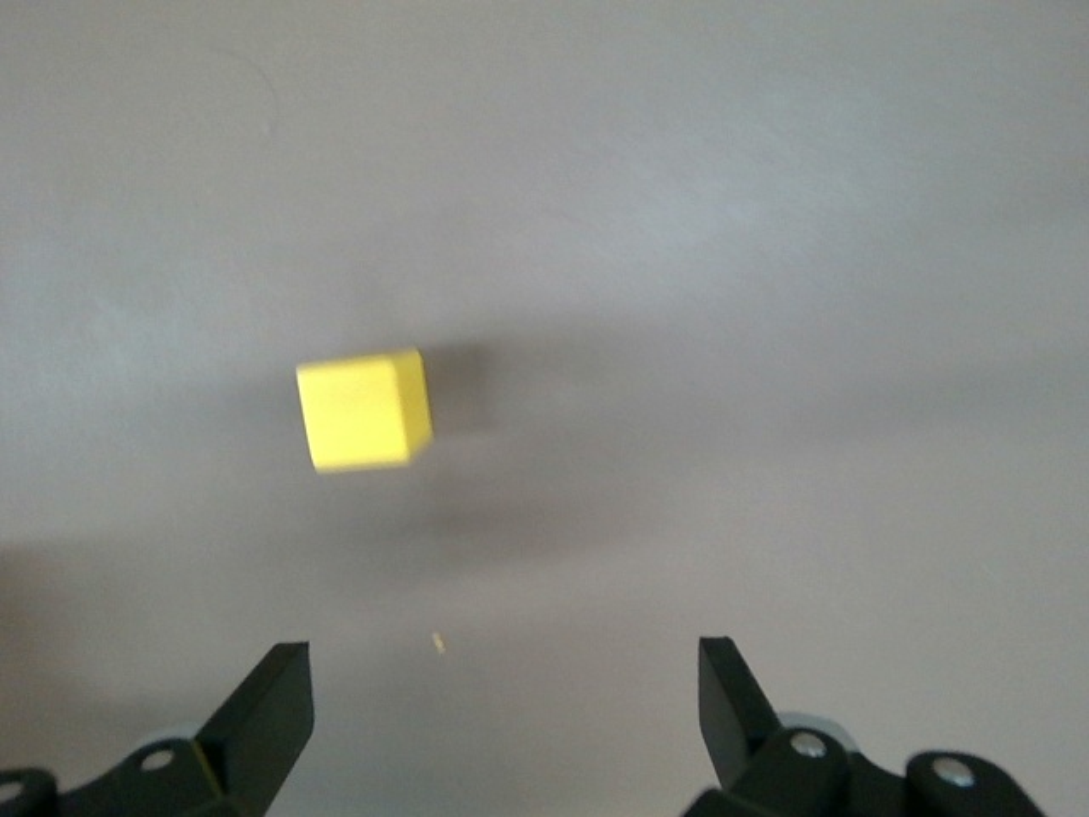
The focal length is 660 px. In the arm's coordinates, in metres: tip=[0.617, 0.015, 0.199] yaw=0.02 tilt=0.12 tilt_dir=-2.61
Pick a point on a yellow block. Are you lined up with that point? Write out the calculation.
Yellow block: pixel (364, 404)
Where the gripper would land: (563, 451)
Gap right in the picture ≈ -0.093 m
Gap up in the picture ≈ 0.036 m
Picture right, in the arm's axes = (cos(yaw), sin(yaw)) = (cos(0.02), sin(0.02)) = (1.000, 0.020)
Picture up, in the arm's axes = (-sin(yaw), cos(yaw)) = (-0.020, 1.000)
Move = gap right × picture right + gap up × picture up = -0.093 × (1.000, 0.020) + 0.036 × (-0.020, 1.000) = (-0.094, 0.034) m
New position = tip + move = (0.617, 0.015) + (-0.094, 0.034) = (0.523, 0.049) m
Length of the move = √((-0.094)² + 0.034²) = 0.100 m
Lined up (within 0.02 m)? 0.100 ≥ 0.02, so no
